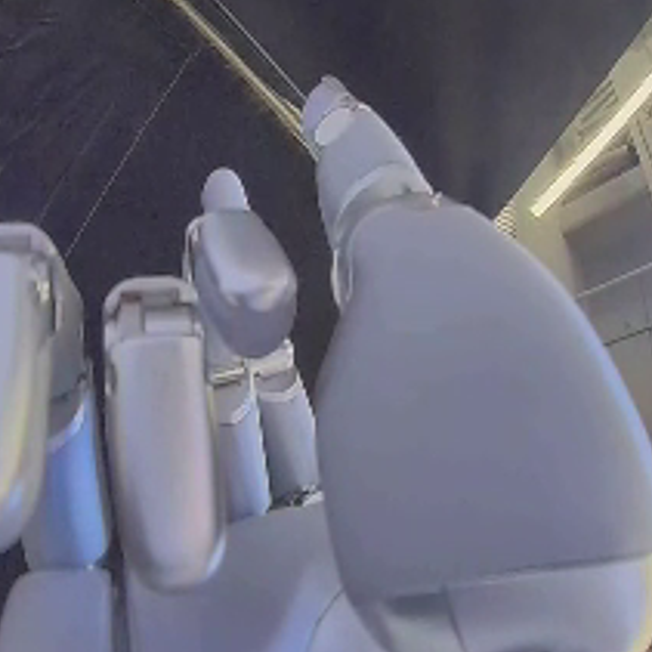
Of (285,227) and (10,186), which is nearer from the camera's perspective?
(10,186)

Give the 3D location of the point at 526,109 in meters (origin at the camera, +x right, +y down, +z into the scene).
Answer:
(0.685, -0.575, 1.228)

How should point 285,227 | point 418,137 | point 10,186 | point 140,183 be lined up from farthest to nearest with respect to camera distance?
point 418,137
point 285,227
point 140,183
point 10,186

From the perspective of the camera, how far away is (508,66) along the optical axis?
1128mm

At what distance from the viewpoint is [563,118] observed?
48.60 inches

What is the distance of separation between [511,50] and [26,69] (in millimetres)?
1287

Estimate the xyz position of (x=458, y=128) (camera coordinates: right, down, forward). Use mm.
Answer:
(440, -516, 1260)

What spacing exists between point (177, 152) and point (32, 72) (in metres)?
0.33

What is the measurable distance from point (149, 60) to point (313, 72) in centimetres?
48.6

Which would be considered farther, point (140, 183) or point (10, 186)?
point (140, 183)

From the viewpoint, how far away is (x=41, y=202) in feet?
2.14

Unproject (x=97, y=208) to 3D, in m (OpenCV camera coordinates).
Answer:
(-0.442, -0.170, 0.720)

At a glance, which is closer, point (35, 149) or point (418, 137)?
point (35, 149)

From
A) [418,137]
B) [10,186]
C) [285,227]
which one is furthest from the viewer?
[418,137]

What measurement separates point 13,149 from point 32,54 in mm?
151

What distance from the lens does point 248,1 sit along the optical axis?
95.9 centimetres

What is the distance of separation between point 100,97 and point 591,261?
2.84m

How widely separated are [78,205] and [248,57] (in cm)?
57.6

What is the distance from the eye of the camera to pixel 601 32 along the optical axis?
3.417 ft

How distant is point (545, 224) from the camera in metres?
2.46

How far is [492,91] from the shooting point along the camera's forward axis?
1.18 metres

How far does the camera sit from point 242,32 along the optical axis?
3.252 feet

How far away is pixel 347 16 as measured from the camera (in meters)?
1.02
